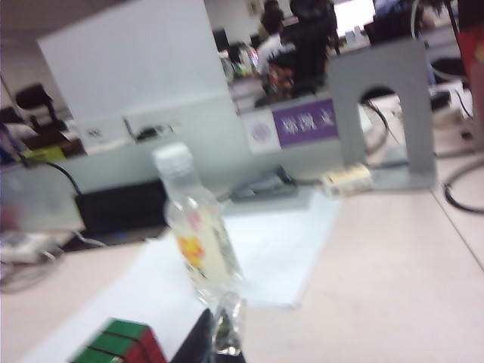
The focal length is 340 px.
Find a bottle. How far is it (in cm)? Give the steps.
Location: (192, 211)
Opposite edges: (174, 232), (220, 213)
Size in pixels = sqrt((220 - 174)**2 + (232 - 213)**2) = 50 px
Actual size ~ 5.8 cm
Depth = focal length * actual size / size in pixels = 340 * 5.8 / 50 = 39.4 cm
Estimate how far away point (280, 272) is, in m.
0.453
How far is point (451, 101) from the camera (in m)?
0.806
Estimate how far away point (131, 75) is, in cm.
86.8
